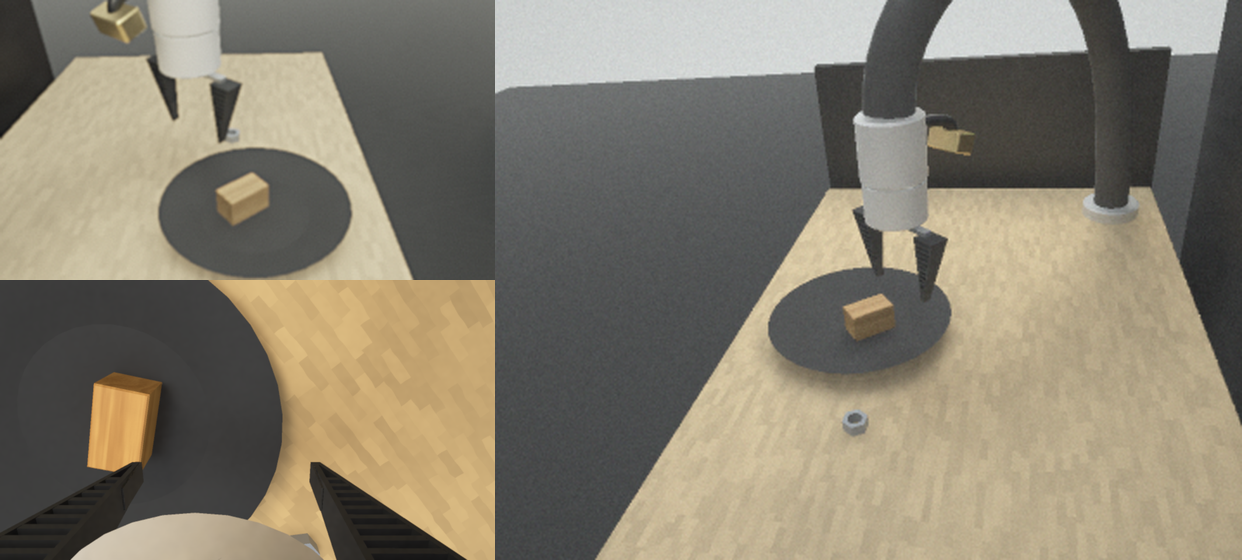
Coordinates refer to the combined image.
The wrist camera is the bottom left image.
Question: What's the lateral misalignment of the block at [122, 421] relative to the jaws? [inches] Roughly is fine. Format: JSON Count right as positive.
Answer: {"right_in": -3}

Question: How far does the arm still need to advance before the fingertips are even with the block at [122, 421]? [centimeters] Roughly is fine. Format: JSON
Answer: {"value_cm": 6}

